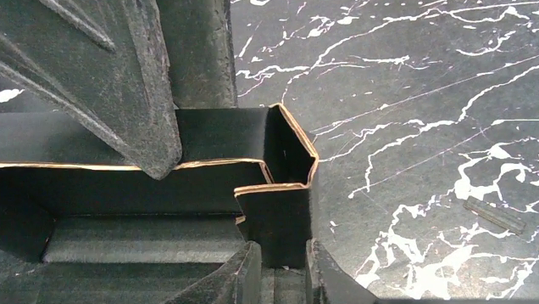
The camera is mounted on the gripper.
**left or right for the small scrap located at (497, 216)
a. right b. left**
a

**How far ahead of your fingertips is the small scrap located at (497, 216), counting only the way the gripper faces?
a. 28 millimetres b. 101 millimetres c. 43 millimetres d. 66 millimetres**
a

